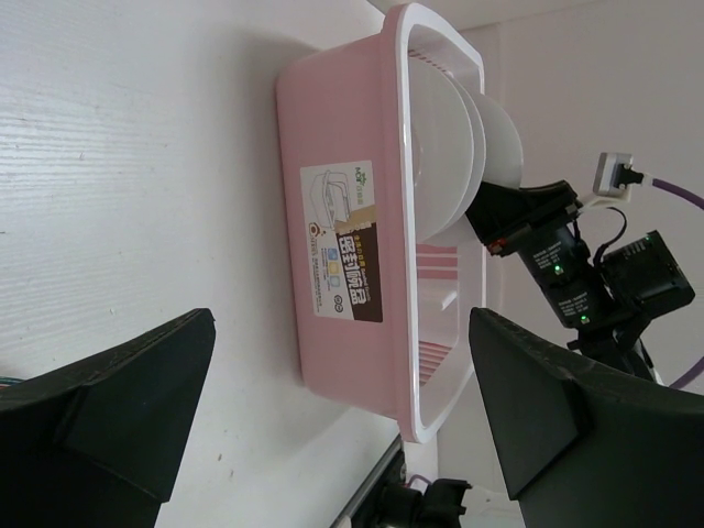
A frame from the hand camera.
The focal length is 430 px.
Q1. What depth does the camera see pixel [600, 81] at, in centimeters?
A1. 70.3 centimeters

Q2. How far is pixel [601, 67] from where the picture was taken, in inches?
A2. 27.5 inches

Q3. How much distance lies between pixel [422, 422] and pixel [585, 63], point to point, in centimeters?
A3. 64.7 centimeters

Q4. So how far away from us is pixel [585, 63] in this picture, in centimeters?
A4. 70.6 centimeters

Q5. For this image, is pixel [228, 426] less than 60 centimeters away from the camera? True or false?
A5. True

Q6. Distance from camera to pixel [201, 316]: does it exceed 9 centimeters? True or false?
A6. True

